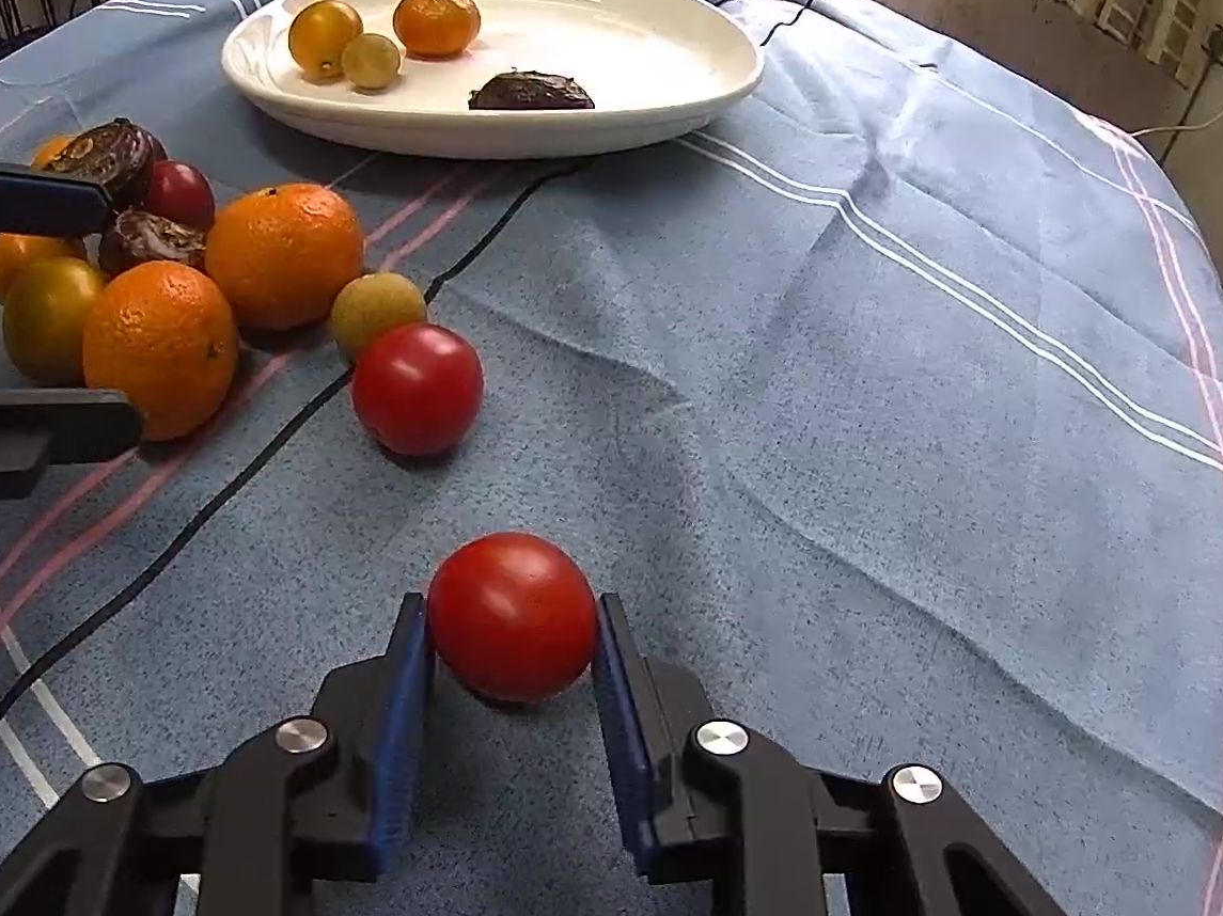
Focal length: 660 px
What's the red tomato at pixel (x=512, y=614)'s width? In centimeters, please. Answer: 2.9
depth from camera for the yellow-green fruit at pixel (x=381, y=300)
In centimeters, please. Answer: 15.8
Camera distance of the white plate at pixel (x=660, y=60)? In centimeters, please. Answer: 29.3
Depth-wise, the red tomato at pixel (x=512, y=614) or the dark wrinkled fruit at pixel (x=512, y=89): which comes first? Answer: red tomato
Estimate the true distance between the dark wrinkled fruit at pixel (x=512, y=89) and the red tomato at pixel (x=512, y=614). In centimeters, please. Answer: 18.8
